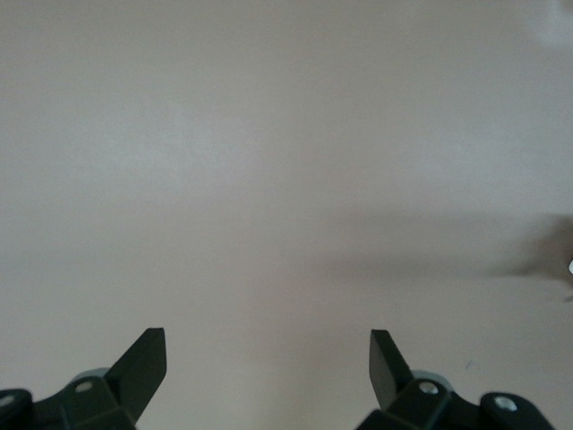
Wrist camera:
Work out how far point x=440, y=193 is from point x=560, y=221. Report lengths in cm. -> 22.5 cm.
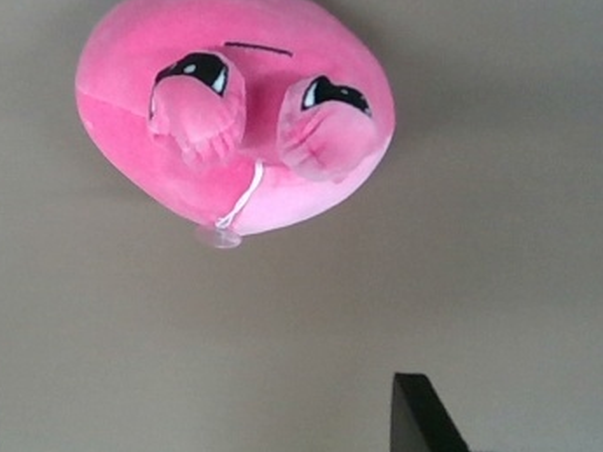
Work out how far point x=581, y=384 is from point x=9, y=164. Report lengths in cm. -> 50.5 cm.
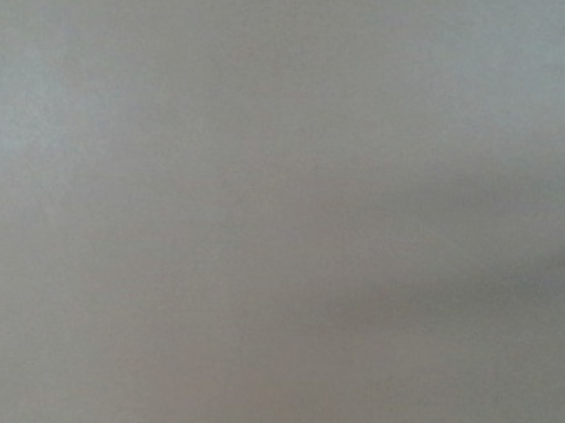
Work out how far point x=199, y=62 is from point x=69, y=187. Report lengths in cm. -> 15.0 cm.
